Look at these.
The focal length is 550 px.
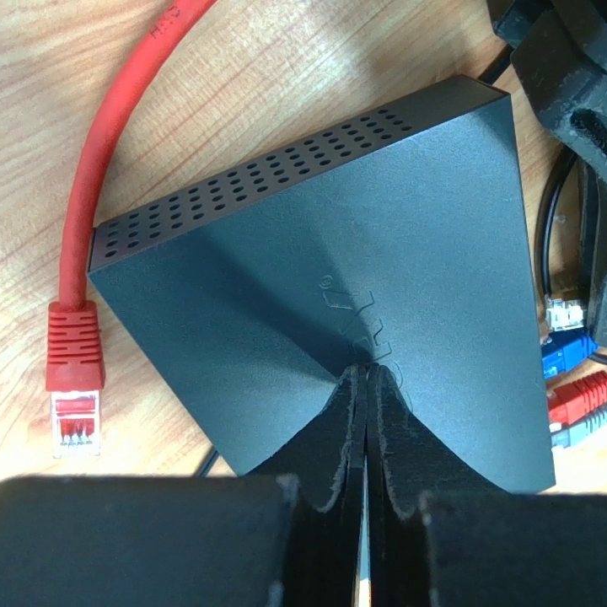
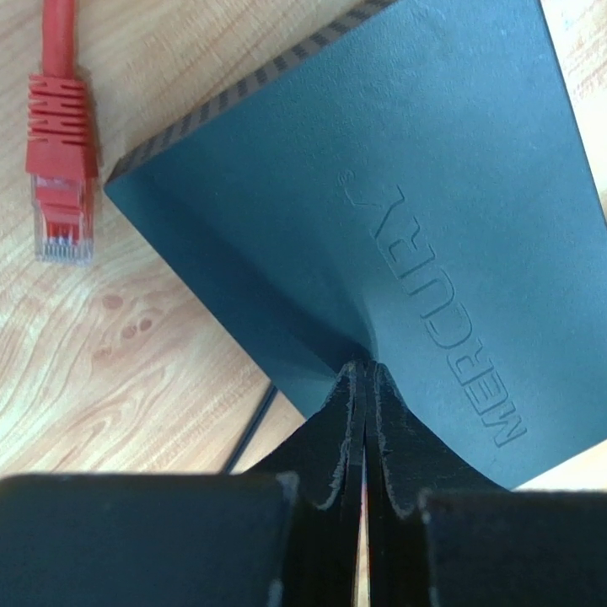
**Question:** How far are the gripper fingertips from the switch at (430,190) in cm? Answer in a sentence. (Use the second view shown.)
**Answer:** Measured from the fingertips, the switch at (430,190) is 5.3 cm away.

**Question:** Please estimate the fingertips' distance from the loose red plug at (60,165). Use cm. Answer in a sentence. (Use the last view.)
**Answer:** The loose red plug at (60,165) sits 9.2 cm from the gripper's fingertips.

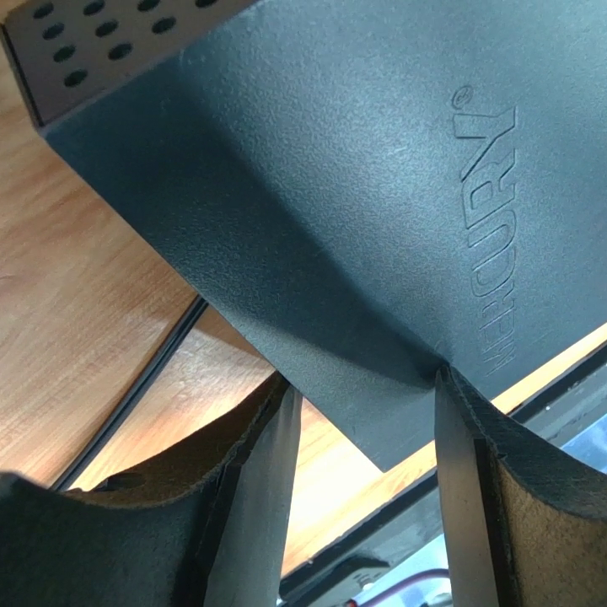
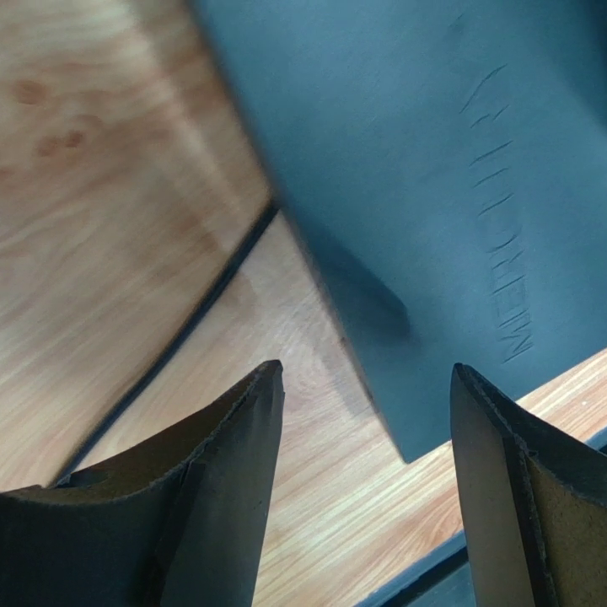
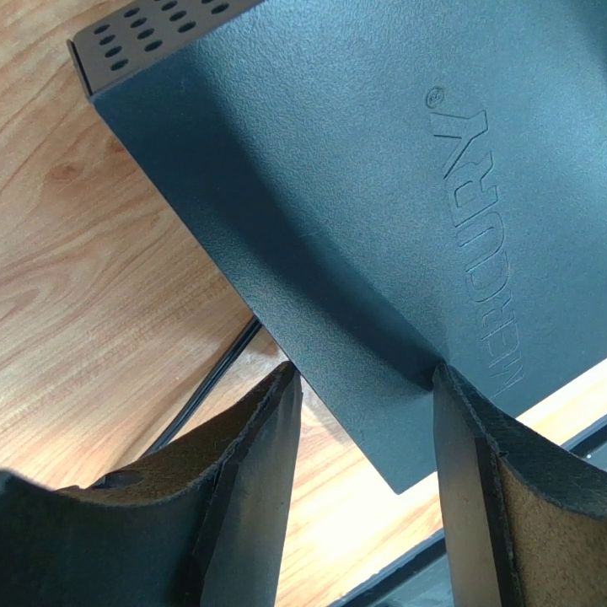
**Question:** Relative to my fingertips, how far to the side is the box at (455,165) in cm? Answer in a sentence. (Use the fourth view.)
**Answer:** To be in line with the box at (455,165), the fingertips should slide 2.1 cm right.

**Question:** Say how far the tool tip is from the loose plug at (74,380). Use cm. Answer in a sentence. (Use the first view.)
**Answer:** The gap from the gripper tips to the loose plug at (74,380) is around 7.8 cm.

